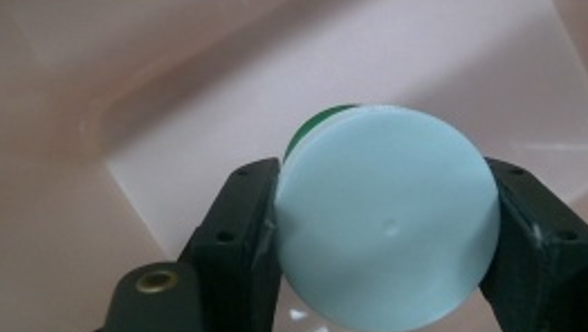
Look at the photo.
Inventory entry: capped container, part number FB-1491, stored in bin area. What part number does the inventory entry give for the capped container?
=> The part number given is FB-1491.
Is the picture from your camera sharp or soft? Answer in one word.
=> Soft
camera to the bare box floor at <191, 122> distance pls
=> The scene depth at the bare box floor at <191, 122> is 20.9 cm.
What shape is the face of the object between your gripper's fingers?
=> It is round, like a disc.
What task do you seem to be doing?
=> Gripping an object over a bin
